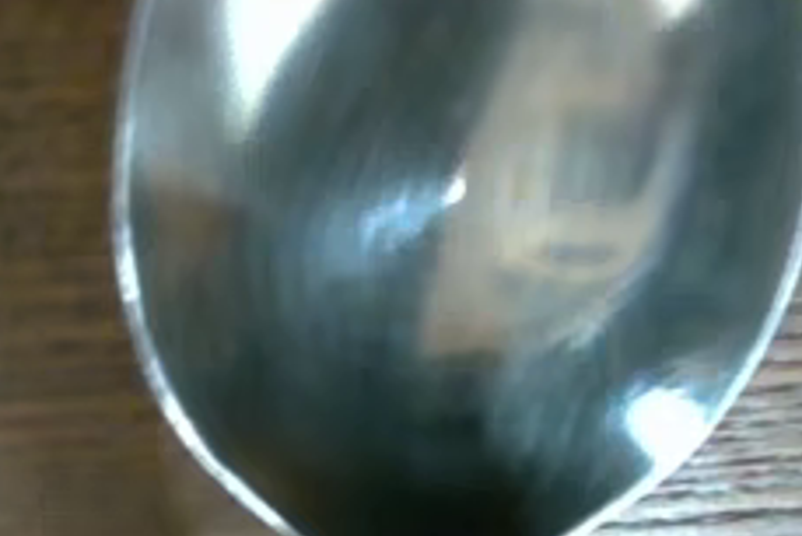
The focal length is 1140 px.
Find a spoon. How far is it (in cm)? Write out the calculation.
Position in the image: (478, 96)
Edges: (131, 325), (775, 325)
Size in pixels = 775 - 131 = 644 px
Real size ≈ 4.5 cm
Depth = focal length * real size / size in pixels = 1140 * 4.5 / 644 = 8.0 cm
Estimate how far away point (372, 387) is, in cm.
8.2
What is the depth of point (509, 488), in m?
0.086
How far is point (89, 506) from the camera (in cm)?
8.7
